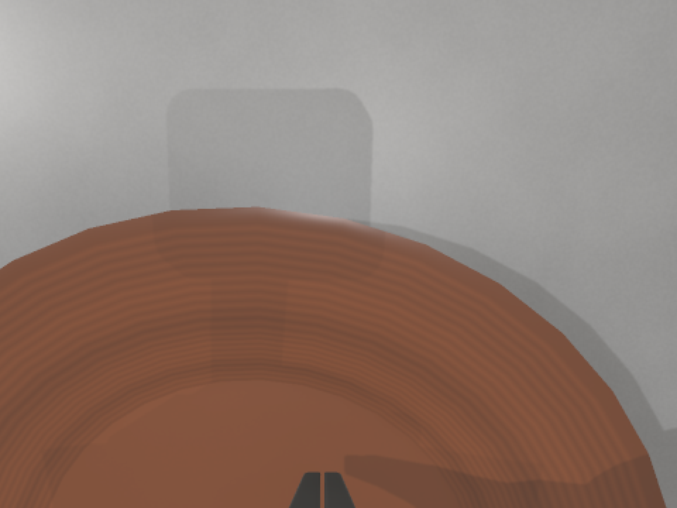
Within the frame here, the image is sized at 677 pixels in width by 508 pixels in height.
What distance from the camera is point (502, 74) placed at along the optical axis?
109 millimetres

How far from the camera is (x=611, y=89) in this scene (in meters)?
0.110

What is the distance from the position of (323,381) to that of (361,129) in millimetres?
56

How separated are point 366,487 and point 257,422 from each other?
1.18 inches

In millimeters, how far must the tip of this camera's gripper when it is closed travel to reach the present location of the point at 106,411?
51

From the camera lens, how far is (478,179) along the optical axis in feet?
0.371

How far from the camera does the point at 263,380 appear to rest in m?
0.116

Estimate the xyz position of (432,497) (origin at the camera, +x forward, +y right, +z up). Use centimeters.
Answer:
(12.2, 2.2, -5.7)

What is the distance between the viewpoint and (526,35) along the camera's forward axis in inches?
4.25

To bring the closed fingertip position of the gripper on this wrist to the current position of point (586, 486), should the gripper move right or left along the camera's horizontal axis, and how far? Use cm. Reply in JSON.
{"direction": "right", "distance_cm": 5.6}

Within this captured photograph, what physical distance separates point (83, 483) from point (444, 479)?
0.085 m

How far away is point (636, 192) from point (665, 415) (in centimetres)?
5.4

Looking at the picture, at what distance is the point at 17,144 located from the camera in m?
0.110

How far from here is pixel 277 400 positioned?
11.7cm

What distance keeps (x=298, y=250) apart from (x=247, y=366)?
1.25 inches

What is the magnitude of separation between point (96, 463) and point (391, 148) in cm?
9.9

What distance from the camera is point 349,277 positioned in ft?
0.333

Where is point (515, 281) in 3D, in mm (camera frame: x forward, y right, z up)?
(117, 40, -6)

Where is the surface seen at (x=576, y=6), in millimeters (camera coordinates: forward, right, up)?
(107, 49, 51)

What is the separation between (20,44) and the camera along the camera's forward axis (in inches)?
4.19
